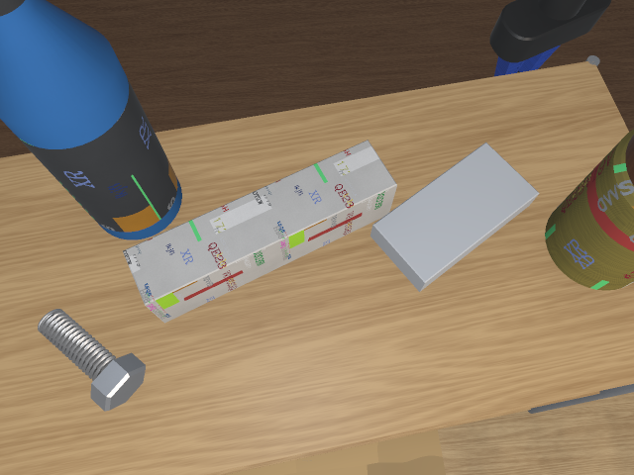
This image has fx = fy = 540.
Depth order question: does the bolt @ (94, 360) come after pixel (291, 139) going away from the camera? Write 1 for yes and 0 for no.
0
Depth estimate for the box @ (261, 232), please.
~34.5 cm.
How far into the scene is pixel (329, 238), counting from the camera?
~38.5 cm.
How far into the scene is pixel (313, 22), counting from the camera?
~176.4 cm.
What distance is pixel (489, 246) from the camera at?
~39.3 cm.
